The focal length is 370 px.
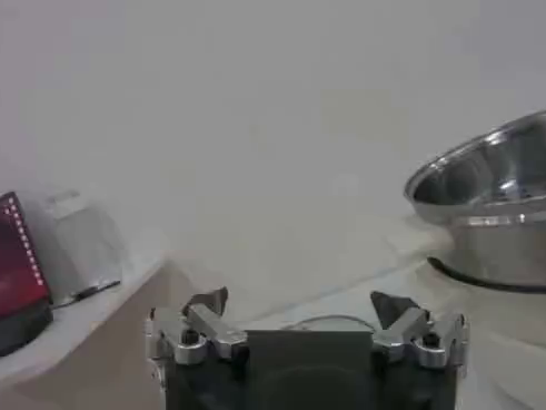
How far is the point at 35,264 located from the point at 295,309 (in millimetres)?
578

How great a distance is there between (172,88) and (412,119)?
45.6 centimetres

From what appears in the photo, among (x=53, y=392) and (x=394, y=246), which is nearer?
(x=394, y=246)

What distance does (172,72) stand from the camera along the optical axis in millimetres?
711

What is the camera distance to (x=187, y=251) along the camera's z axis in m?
0.798

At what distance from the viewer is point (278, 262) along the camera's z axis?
0.770m

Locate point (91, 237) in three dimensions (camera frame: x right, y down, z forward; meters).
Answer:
(-0.397, 0.072, 0.812)

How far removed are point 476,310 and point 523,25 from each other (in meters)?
0.513

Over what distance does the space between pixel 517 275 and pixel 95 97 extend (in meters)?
0.776

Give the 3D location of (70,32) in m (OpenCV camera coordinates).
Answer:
(-0.397, -0.338, 0.726)

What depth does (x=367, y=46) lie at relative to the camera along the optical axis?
2.087 ft

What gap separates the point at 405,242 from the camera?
330 mm

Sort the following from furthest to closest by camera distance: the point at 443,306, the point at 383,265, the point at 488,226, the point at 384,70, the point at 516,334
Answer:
the point at 383,265
the point at 384,70
the point at 443,306
the point at 516,334
the point at 488,226

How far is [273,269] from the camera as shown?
0.776m

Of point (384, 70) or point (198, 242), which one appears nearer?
point (384, 70)

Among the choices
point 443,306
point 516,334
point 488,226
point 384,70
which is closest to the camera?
point 488,226

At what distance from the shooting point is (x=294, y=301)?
0.782 metres

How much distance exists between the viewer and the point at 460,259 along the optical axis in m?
0.305

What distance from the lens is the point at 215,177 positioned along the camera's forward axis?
749 mm

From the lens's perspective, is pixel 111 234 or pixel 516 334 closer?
pixel 516 334

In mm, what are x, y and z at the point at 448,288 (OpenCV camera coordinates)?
(162, 76, 332)

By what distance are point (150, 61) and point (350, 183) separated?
0.452 metres

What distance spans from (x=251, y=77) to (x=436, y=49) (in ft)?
1.073
